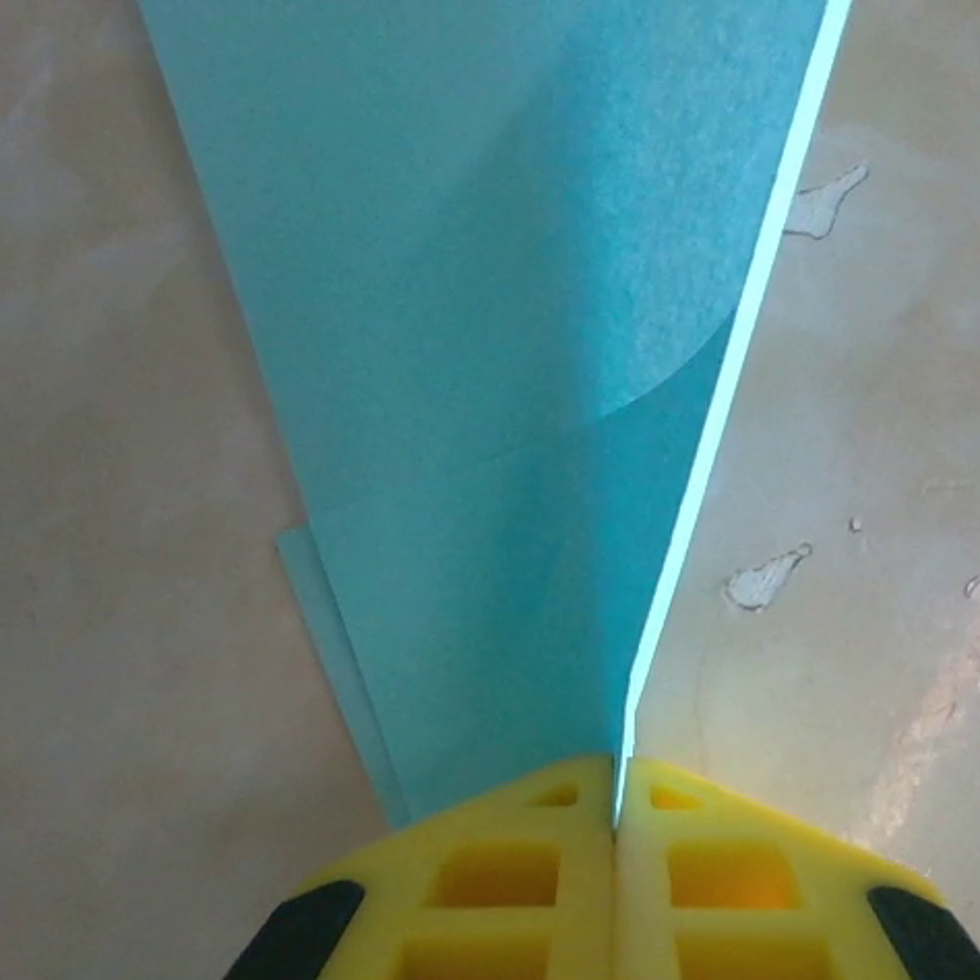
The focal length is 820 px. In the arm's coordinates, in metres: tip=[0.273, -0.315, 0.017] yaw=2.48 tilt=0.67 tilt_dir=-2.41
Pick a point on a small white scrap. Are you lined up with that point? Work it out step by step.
Small white scrap: pixel (813, 211)
Spot straight below the gripper: (612, 796)
Gap right in the picture: about 0.027 m
Gap up in the picture: about 0.077 m
Picture right, in the arm's axes = (cos(yaw), sin(yaw)) = (cos(2.48), sin(2.48)) = (-0.789, 0.614)
Picture up, in the arm's axes = (-sin(yaw), cos(yaw)) = (-0.614, -0.789)
Move = gap right * picture right + gap up * picture up = 0.027 * (-0.789, 0.614) + 0.077 * (-0.614, -0.789) = (-0.069, -0.044) m
New position = tip + move = (0.273, -0.315) + (-0.069, -0.044) = (0.204, -0.359) m
Length of the move = sqrt((-0.069)^2 + (-0.044)^2) = 0.082 m
Lined up (within 0.02 m)? 0.082 >= 0.02, so no
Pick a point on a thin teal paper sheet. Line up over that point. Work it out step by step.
Thin teal paper sheet: pixel (495, 216)
Spot straight below the gripper: (612, 796)
Gap right in the picture: about -0.016 m
Gap up in the picture: about 0.071 m
Picture right, in the arm's axes = (cos(yaw), sin(yaw)) = (cos(2.48), sin(2.48)) = (-0.789, 0.614)
Picture up, in the arm's axes = (-sin(yaw), cos(yaw)) = (-0.614, -0.789)
Move = gap right * picture right + gap up * picture up = -0.016 * (-0.789, 0.614) + 0.071 * (-0.614, -0.789) = (-0.031, -0.066) m
New position = tip + move = (0.273, -0.315) + (-0.031, -0.066) = (0.242, -0.381) m
Length of the move = sqrt((-0.031)^2 + (-0.066)^2) = 0.073 m
Lined up before the move (within 0.02 m)? 0.073 >= 0.02, so no
